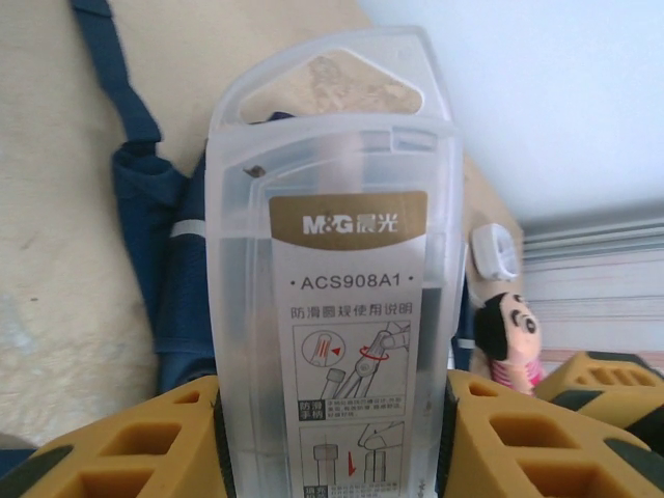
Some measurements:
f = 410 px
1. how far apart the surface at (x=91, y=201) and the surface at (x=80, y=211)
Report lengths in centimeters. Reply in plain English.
A string stretched from the surface at (x=91, y=201) to the surface at (x=80, y=211) would measure 0.9 centimeters.
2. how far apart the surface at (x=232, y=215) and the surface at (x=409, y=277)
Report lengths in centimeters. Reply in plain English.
A string stretched from the surface at (x=232, y=215) to the surface at (x=409, y=277) would measure 3.2 centimeters.
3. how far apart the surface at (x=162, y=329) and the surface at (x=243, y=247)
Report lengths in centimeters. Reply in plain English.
A string stretched from the surface at (x=162, y=329) to the surface at (x=243, y=247) would measure 19.6 centimeters.
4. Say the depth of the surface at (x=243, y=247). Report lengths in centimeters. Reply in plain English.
The distance between the lens and the surface at (x=243, y=247) is 6.9 centimeters.
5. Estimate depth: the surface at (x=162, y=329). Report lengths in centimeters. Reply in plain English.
From the look of it, the surface at (x=162, y=329) is 24.0 centimeters from the camera.
